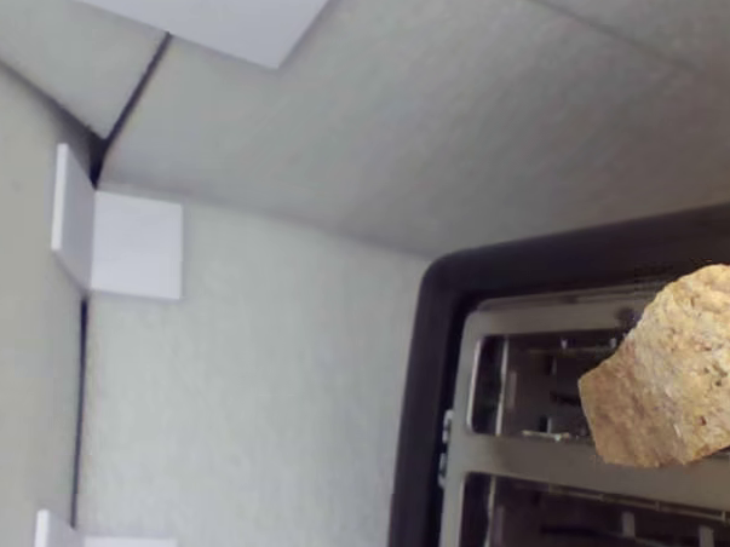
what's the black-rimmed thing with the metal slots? looks like a toaster
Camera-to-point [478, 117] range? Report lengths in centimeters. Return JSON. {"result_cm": 59.5}
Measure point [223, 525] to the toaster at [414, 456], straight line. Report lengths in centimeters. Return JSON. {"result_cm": 12.8}
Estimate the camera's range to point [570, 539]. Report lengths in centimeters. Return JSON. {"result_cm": 50.5}
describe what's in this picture A rough tan-brown chunk, maybe bread, is over a slotted metal toaster top with a dark rim, next to grey panels with white square pieces on them.
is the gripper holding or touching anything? can't tell, no gripper visible
